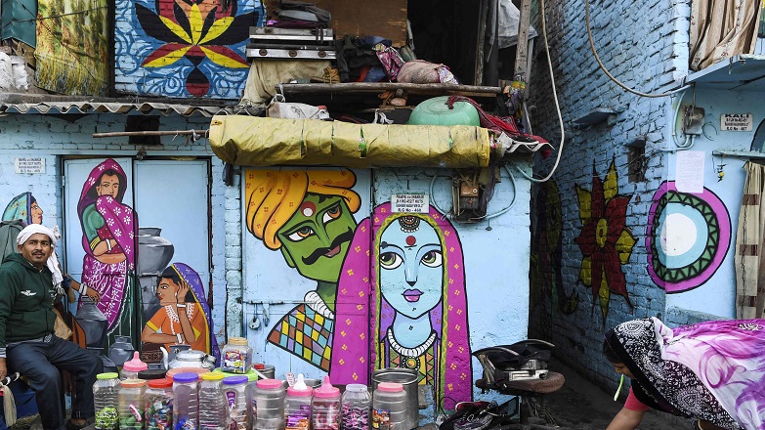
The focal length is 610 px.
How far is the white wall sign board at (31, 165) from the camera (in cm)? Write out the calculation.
Opposite edges: (14, 165), (45, 165)
Actual span: about 35.3 cm
Apparent span = 45 - 14 = 31 px
Depth = focal length * actual span / apparent span = 610 * 35.3 / 31 = 694.6 cm
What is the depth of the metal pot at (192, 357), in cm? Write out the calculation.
Opposite edges: (168, 357), (216, 359)
Actual span: about 33.8 cm
Apparent span = sqrt((216 - 168)^2 + (359 - 357)^2) = 48 px
Depth = focal length * actual span / apparent span = 610 * 33.8 / 48 = 429.5 cm
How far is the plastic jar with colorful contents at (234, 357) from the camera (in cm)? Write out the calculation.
Opposite edges: (236, 336), (236, 373)
Actual span: about 25.5 cm
Apparent span = 373 - 336 = 37 px
Depth = focal length * actual span / apparent span = 610 * 25.5 / 37 = 420.4 cm
